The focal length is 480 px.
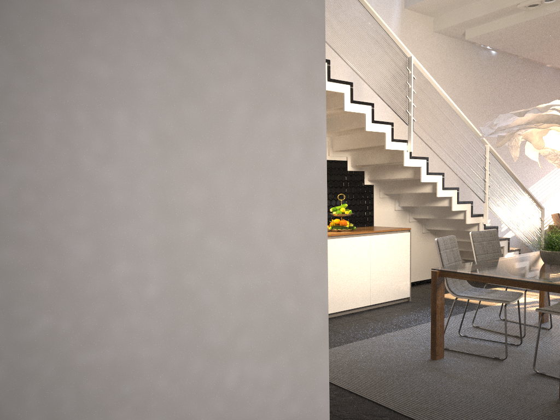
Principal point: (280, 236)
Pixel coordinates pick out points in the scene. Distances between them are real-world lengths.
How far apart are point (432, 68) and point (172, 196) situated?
23.8 ft

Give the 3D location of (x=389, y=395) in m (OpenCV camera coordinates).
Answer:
(0.70, 1.01, 3.09)

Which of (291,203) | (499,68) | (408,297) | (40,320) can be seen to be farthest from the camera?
(499,68)

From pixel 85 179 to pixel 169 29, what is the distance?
0.11 m

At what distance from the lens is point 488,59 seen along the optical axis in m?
7.61

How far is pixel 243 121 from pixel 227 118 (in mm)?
13

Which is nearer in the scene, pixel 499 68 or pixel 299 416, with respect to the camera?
pixel 299 416

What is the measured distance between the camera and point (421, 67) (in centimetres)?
520

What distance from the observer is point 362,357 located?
383 centimetres

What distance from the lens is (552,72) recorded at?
8.84m

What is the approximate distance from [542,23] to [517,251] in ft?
9.73

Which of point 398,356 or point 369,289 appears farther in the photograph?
point 369,289

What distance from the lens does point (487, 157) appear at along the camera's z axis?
6.05 metres

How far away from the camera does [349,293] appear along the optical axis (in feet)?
17.2

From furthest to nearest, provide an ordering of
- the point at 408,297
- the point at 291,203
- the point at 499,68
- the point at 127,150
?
the point at 499,68, the point at 408,297, the point at 291,203, the point at 127,150

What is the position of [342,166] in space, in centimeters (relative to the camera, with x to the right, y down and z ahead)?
(75, -85, 588)

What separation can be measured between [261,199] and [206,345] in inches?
4.4

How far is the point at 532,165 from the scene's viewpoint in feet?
28.2

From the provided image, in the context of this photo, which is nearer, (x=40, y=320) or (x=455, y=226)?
(x=40, y=320)

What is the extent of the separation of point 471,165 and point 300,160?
6.00m

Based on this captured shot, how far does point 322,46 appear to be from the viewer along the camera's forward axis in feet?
1.28

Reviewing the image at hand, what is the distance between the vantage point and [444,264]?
3995 millimetres

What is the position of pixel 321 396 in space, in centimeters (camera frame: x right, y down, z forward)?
(4, 14, 41)
